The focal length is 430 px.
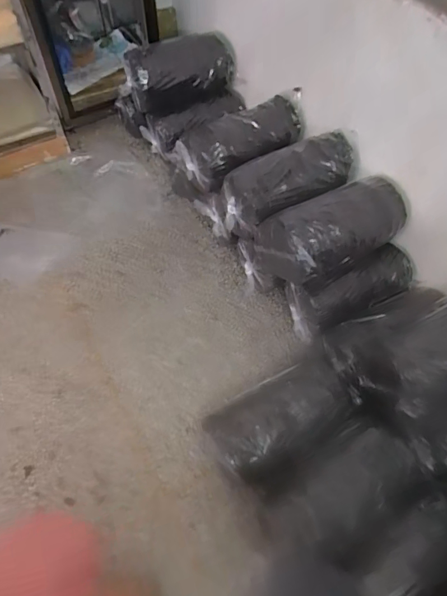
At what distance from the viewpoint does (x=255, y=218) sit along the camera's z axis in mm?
1248

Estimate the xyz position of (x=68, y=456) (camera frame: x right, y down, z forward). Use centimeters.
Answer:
(-43.1, 44.2, 118.9)

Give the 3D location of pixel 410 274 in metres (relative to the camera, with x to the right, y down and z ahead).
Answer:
(0.581, -0.074, 1.325)

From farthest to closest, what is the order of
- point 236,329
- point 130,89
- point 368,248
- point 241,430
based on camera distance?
point 130,89, point 236,329, point 368,248, point 241,430

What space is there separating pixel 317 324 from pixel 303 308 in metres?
0.065

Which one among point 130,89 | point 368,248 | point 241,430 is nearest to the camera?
point 241,430

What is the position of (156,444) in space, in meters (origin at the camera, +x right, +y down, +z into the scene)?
(-0.192, 0.416, 1.213)

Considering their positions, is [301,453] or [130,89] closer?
[301,453]

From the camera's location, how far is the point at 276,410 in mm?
1034

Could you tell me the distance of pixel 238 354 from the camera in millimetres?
1347

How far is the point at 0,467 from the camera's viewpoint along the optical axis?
45.86 inches

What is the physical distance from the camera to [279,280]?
52.95 inches

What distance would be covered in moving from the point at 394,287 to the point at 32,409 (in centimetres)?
114.2

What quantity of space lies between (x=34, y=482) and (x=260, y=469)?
0.614m

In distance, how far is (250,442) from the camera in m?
1.026

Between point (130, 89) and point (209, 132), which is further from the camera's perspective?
point (130, 89)

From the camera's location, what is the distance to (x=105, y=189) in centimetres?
166.9

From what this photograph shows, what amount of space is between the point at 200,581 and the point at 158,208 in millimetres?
1170

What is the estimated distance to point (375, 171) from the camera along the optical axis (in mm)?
1273

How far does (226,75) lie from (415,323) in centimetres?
112.9

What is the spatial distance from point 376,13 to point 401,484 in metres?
1.148

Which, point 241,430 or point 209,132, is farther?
point 209,132

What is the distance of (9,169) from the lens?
66.75 inches
